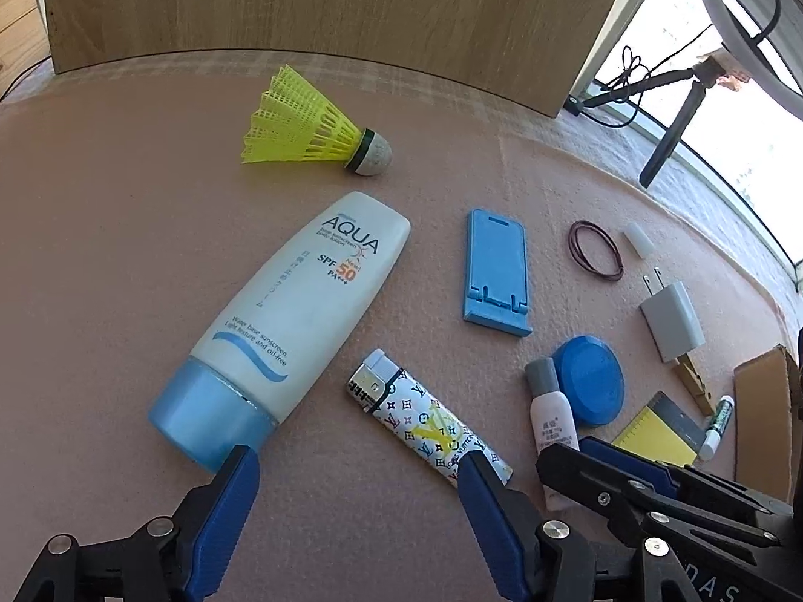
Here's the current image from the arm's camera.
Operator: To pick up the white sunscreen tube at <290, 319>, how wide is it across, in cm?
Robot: 4.5 cm
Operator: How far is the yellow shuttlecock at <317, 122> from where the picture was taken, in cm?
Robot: 16.4 cm
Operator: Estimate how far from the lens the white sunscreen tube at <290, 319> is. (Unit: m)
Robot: 0.134 m
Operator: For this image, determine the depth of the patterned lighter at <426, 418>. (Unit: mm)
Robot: 146 mm
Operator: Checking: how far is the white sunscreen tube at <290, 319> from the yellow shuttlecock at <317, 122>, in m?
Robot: 0.110 m
